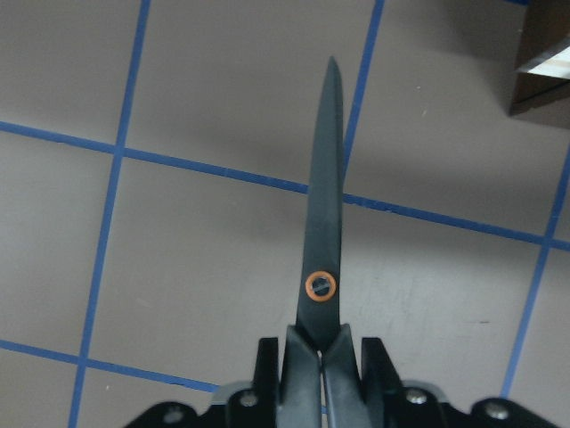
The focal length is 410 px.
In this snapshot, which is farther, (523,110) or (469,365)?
(469,365)

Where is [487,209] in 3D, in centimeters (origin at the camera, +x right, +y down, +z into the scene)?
(21.8, -0.5, 45.1)

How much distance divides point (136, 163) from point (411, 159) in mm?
299

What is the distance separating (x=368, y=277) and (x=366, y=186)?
0.101 m

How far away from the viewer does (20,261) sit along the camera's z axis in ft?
1.508

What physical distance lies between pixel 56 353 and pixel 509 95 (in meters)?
0.578

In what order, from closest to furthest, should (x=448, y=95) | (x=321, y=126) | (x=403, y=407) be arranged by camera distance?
(x=403, y=407) < (x=321, y=126) < (x=448, y=95)

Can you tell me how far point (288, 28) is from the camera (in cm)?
43.4

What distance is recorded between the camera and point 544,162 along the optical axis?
1.462ft

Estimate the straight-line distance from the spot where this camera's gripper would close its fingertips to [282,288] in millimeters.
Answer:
302

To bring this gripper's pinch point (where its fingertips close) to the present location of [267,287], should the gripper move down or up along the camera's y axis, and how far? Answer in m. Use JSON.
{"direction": "down", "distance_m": 0.024}

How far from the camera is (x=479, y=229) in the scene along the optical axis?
1.487 ft

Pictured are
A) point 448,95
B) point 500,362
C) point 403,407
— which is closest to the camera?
point 403,407

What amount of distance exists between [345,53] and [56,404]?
1.680ft

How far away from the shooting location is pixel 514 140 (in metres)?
0.444

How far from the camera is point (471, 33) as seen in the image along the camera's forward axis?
0.433 meters

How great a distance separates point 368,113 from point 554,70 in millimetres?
170

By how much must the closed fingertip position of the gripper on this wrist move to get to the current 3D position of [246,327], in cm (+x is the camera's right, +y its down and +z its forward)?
(-6.0, 7.1, 30.5)

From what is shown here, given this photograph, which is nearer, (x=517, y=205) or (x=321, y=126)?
(x=321, y=126)

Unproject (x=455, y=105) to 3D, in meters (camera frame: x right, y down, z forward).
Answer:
(0.178, -0.115, 0.440)

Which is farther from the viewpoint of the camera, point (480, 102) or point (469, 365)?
point (469, 365)

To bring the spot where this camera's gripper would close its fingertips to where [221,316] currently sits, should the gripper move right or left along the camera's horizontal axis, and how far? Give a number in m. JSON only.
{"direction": "left", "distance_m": 0.088}

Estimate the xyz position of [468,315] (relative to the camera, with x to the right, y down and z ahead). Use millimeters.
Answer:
(202, 114, 463)

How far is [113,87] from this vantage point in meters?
0.441

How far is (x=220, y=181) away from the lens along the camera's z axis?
1.476 feet

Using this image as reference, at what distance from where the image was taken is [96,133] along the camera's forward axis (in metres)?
0.446

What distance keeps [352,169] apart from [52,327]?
0.381m
